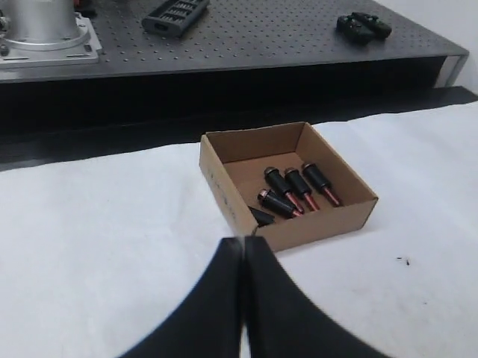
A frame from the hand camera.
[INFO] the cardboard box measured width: 6.5 in.
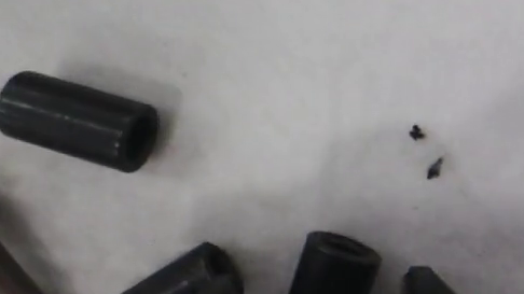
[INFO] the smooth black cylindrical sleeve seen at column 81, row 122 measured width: 0.7 in.
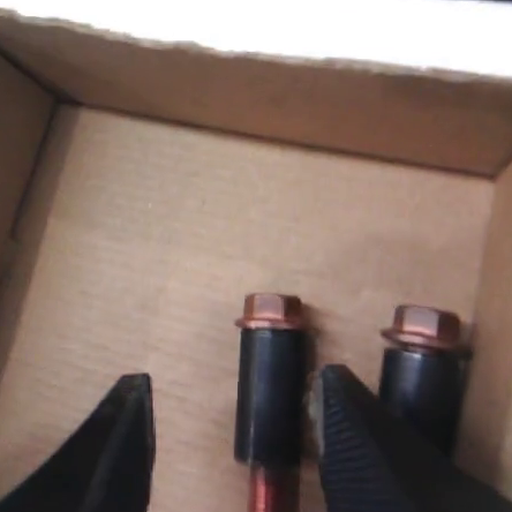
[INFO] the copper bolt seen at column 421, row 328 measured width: 0.4 in.
